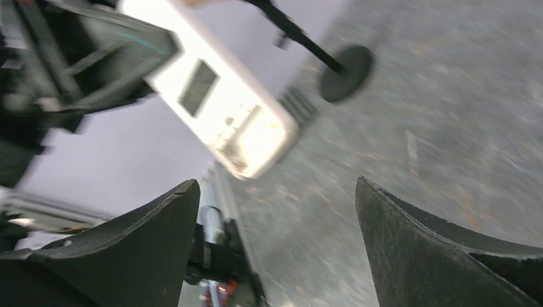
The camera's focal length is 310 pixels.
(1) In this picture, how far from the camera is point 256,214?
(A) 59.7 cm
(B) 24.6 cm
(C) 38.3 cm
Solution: (A)
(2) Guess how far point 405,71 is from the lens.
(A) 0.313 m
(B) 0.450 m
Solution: (B)
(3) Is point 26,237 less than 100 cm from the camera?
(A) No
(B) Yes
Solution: (B)
